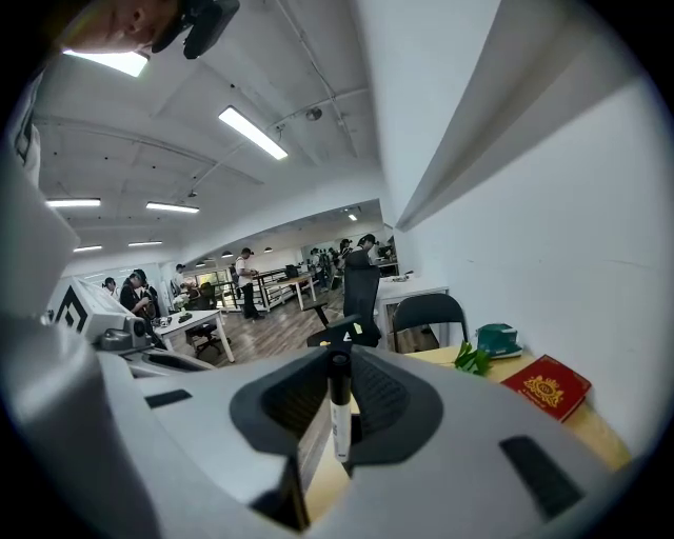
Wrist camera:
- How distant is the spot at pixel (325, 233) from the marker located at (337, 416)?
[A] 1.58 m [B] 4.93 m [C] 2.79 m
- [B] 4.93 m
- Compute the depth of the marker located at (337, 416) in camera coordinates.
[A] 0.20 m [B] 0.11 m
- [B] 0.11 m
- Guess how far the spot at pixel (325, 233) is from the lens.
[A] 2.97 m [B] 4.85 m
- [B] 4.85 m
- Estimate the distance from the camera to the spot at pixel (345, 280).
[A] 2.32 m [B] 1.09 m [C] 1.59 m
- [C] 1.59 m
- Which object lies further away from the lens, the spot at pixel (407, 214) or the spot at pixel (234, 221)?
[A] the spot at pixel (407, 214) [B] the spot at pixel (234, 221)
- [B] the spot at pixel (234, 221)
